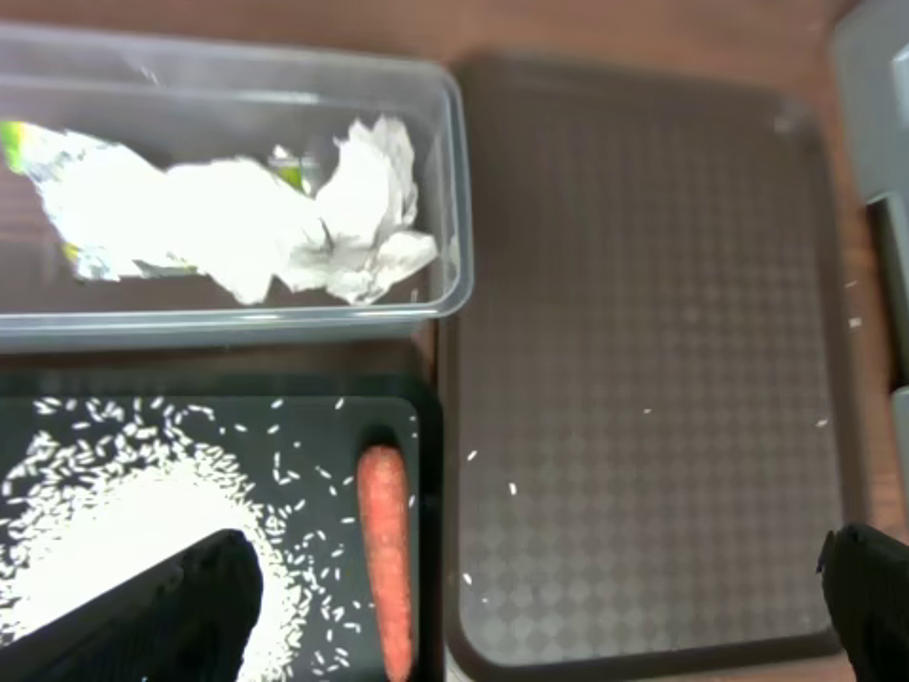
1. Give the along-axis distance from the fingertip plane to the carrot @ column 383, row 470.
20.0 cm.
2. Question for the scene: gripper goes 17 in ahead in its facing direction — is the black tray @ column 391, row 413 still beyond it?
No.
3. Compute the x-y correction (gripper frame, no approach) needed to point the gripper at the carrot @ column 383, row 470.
Left by 8.3 cm; down by 13.9 cm.
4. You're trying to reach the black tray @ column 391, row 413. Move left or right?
Left.
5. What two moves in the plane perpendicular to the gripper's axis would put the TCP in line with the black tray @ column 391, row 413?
Left by 8.6 cm; down by 12.8 cm.
